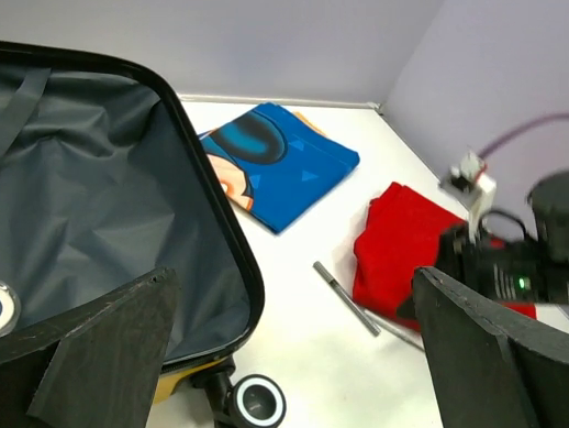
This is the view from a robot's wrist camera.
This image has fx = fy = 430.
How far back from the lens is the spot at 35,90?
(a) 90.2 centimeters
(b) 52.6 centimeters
(b) 52.6 centimeters
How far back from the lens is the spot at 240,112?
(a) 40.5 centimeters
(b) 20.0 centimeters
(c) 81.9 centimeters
(c) 81.9 centimeters
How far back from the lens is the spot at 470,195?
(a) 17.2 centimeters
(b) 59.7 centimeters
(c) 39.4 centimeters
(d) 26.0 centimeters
(c) 39.4 centimeters
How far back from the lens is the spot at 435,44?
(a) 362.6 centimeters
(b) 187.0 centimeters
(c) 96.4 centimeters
(c) 96.4 centimeters
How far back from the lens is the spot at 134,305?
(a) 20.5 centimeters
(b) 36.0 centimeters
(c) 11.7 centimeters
(c) 11.7 centimeters
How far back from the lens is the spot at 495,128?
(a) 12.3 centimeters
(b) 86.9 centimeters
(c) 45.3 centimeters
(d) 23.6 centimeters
(b) 86.9 centimeters
